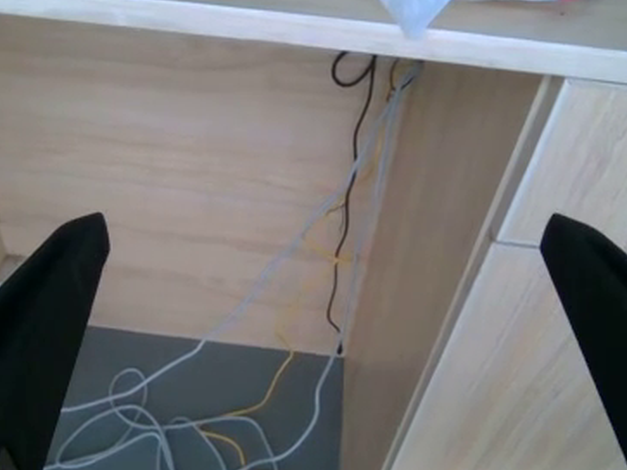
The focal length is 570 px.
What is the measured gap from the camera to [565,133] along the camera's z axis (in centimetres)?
38.3

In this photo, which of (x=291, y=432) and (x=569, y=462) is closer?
(x=569, y=462)

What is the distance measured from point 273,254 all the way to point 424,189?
0.51m

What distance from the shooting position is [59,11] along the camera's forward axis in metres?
0.34

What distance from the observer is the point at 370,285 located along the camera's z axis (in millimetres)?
1002

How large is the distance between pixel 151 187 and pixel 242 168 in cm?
17.9

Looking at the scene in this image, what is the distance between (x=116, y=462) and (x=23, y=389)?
1.16 metres

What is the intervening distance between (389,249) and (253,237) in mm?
337

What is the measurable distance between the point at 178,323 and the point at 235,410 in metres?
0.24

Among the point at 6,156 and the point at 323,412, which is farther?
the point at 323,412

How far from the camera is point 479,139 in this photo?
0.50 meters

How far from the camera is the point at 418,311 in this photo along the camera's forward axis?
62.8 centimetres

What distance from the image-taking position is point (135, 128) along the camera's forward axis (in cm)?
97.7

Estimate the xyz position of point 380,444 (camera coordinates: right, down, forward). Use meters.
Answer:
(0.088, 0.272, 0.746)

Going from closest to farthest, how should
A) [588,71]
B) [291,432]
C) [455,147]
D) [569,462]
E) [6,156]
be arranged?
[588,71]
[455,147]
[569,462]
[6,156]
[291,432]

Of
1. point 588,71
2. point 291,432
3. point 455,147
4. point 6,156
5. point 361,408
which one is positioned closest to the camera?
point 588,71

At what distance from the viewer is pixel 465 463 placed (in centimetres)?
66.9

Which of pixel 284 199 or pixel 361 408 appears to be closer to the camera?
pixel 361 408

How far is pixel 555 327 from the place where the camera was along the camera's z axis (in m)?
0.51

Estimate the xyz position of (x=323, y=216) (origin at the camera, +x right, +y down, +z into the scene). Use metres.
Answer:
(0.020, -0.031, 1.041)

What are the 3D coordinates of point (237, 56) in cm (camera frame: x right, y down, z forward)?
(-11.5, -27.2, 88.9)

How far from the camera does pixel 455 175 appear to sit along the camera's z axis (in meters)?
0.56

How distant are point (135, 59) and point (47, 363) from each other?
2.904 feet
